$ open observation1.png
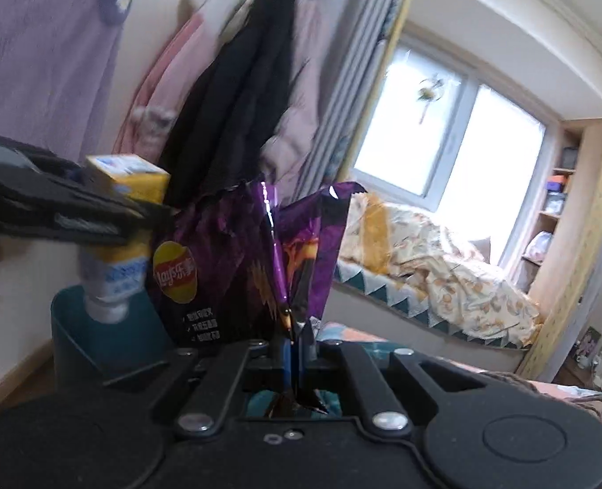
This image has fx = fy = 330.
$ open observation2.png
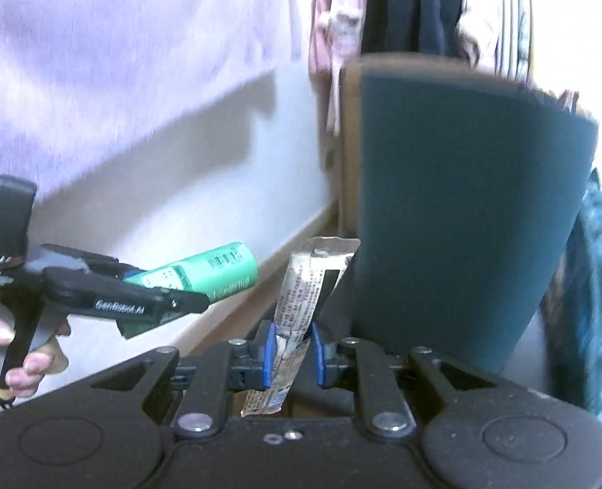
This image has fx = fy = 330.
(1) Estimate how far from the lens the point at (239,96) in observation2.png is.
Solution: 0.86 m
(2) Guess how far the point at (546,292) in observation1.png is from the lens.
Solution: 1.76 m
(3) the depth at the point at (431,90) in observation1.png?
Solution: 2.05 m
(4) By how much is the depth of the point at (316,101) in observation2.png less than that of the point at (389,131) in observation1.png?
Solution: 0.85 m
